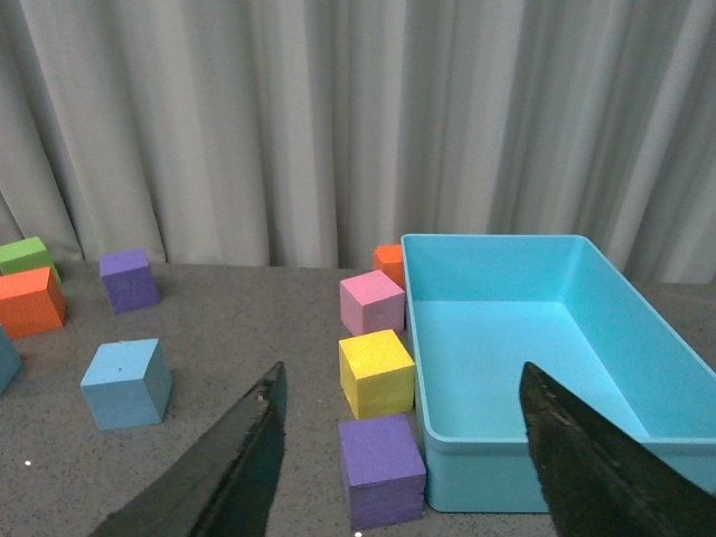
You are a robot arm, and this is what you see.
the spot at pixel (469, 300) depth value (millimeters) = 623
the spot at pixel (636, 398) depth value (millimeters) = 446
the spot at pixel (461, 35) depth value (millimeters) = 589
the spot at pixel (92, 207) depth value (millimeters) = 665
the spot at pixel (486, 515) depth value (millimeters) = 359
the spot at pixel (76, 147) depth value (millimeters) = 612
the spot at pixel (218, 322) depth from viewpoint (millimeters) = 587
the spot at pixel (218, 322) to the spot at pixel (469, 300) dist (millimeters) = 342
